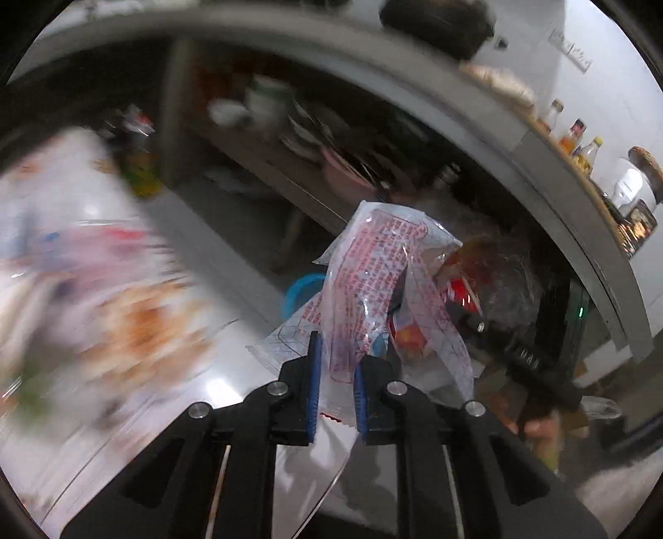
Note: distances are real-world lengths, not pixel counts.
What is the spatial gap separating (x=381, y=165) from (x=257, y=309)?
564 millimetres

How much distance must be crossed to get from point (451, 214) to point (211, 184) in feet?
3.19

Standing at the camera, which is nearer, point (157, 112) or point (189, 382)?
point (189, 382)

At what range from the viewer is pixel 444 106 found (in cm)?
29.0

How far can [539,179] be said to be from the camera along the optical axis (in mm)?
264

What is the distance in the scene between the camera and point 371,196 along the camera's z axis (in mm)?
555

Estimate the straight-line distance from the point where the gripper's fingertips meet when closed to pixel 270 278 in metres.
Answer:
0.75

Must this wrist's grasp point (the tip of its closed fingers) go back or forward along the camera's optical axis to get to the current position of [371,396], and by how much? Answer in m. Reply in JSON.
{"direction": "back", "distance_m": 0.053}

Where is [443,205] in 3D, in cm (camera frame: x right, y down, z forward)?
(26.8, -18.2, 55.7)

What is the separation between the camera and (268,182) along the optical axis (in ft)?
2.13

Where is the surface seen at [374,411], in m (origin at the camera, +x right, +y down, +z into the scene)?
(0.013, 0.041, 0.072)

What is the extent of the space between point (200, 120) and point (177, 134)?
150 millimetres

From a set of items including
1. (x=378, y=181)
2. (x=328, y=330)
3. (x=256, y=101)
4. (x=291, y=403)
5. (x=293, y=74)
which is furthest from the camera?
(x=293, y=74)

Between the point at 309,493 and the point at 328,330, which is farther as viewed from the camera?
the point at 309,493

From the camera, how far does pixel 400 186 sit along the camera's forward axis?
0.65 meters

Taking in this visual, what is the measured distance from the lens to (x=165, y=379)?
17.1 centimetres

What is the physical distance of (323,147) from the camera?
1.937 ft

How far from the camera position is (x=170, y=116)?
2.142 ft

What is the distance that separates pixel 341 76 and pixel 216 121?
19.22 inches

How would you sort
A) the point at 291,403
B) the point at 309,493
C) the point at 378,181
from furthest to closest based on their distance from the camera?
1. the point at 378,181
2. the point at 309,493
3. the point at 291,403

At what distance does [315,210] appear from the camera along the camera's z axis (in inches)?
24.33

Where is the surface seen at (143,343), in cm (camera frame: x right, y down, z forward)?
(-16.7, 5.6, 17.8)

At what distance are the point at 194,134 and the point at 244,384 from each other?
3.272ft

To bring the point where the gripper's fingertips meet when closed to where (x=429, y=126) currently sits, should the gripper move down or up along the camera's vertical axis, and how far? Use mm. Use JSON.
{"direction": "up", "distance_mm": 288}

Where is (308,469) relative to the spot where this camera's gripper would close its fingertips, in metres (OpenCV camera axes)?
(-0.019, 0.126, 0.043)

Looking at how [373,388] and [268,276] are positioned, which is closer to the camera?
[373,388]

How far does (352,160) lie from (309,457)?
24.07 inches
